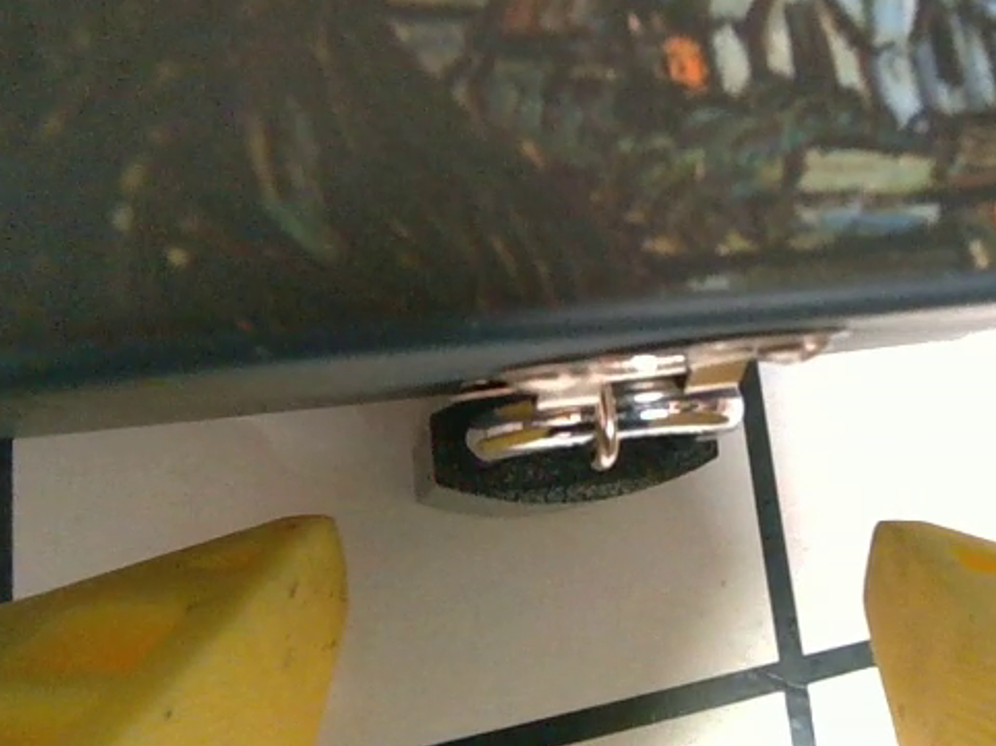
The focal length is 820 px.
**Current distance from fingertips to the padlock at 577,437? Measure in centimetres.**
1.4cm

